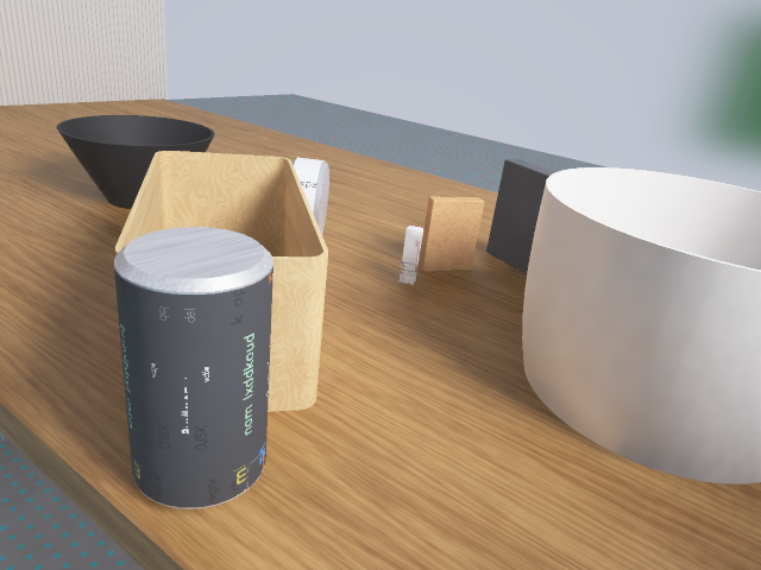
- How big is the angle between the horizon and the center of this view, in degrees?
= 25
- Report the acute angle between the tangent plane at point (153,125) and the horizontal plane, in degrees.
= 63
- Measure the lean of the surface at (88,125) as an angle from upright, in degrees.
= 27
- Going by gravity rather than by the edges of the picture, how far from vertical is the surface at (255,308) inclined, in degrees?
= 0
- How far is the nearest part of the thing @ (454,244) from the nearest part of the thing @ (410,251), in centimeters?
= 3
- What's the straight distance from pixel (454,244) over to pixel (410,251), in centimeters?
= 6
